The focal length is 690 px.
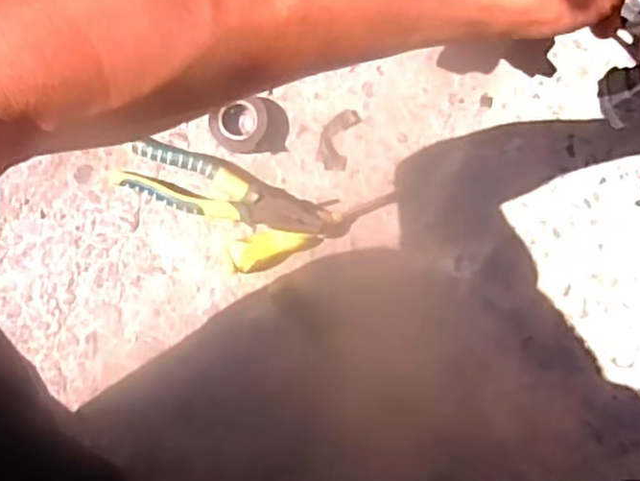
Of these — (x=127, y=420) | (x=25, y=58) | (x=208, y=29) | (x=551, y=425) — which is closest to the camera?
(x=25, y=58)

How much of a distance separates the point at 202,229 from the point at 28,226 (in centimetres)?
16.0

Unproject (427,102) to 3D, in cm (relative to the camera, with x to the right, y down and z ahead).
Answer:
(11.0, -14.2, 70.8)

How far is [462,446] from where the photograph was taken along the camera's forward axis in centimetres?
69.8

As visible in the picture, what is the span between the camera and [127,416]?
25.67 inches

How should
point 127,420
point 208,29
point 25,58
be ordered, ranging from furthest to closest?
point 127,420 > point 208,29 > point 25,58

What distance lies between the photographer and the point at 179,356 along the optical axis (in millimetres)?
664

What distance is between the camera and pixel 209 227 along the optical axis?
0.668 metres

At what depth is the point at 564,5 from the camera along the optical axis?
322 millimetres

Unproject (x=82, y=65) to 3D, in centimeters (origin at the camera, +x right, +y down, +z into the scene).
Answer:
(-9.3, -6.9, 27.0)

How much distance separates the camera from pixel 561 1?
0.321m

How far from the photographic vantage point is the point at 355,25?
1.031ft

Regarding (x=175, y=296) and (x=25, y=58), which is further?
(x=175, y=296)

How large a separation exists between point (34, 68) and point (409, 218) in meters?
0.480

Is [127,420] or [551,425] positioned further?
[551,425]

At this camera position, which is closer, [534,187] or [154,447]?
[154,447]

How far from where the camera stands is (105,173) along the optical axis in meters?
0.653

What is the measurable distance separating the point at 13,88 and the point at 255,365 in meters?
0.457

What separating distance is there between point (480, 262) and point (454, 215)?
0.179 ft

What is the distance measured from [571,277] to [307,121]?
1.049 ft

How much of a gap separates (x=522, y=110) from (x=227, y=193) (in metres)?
0.319

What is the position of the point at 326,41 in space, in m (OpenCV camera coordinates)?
(0.003, -0.091, 0.316)

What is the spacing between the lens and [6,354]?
0.344 m
